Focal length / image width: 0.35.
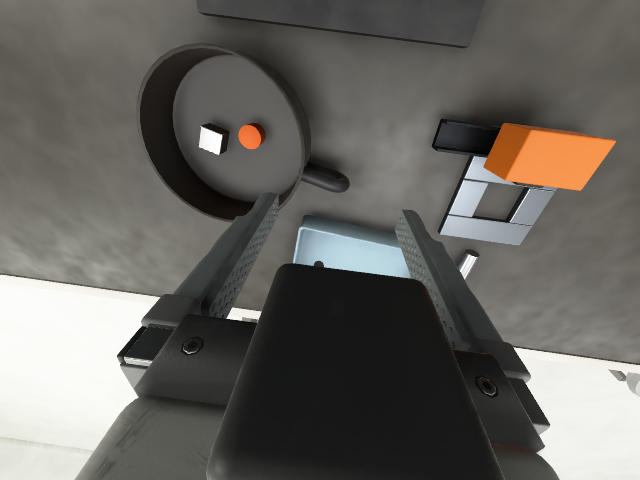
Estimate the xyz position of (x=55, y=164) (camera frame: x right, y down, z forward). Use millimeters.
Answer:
(-429, -122, 399)

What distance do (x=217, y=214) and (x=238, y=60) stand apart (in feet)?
0.64

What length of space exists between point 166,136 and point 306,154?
197 millimetres

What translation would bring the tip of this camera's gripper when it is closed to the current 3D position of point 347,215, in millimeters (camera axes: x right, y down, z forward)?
(33, -22, 237)

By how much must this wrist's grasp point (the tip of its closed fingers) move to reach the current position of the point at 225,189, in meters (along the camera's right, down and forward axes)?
(-0.163, -0.062, 0.225)

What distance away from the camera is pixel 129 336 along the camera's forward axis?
6.997 feet

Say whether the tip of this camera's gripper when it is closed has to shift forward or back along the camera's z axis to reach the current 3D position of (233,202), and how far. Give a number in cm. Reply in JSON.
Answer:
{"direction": "forward", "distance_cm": 22.3}

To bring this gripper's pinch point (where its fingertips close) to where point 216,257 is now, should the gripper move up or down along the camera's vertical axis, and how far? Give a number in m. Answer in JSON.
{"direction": "down", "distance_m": 0.026}

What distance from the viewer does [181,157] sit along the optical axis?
0.36 metres

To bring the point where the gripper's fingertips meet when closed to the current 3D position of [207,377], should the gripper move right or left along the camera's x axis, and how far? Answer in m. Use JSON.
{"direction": "left", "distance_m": 0.036}

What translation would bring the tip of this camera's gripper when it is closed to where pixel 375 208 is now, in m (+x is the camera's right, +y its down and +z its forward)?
(0.076, -0.032, 0.226)

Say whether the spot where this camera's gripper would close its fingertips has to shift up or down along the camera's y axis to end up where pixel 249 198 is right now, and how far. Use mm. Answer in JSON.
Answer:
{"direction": "up", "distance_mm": 48}

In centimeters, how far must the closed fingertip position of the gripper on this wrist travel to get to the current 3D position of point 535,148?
22.0

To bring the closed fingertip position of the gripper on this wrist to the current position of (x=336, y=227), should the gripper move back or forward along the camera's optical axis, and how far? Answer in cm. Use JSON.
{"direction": "forward", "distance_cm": 22.2}

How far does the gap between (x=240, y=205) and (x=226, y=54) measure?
19.2 cm

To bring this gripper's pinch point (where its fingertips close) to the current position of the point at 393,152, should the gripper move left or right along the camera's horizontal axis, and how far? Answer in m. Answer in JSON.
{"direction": "right", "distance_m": 0.091}

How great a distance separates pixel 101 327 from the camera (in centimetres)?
209.6

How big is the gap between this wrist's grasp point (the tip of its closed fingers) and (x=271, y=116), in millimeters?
233

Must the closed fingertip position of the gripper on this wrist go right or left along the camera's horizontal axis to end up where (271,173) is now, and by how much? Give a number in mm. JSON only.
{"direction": "left", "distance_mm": 85}

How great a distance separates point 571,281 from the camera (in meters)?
0.44
